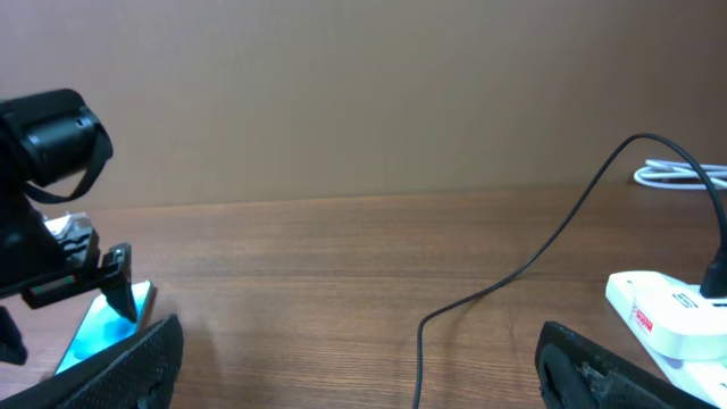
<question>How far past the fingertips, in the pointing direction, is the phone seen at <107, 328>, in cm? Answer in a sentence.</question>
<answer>The remaining forward travel before the fingers are even with the phone seen at <107, 328> is 22.5 centimeters.</answer>
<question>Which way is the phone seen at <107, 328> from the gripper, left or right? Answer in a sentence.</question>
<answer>To reach the phone seen at <107, 328>, the hand has to go left.</answer>
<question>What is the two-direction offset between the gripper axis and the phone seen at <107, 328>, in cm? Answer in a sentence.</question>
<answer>To line the gripper up with the phone seen at <107, 328> in its own frame, it should move 27.1 centimeters to the left and 21.2 centimeters down.</answer>
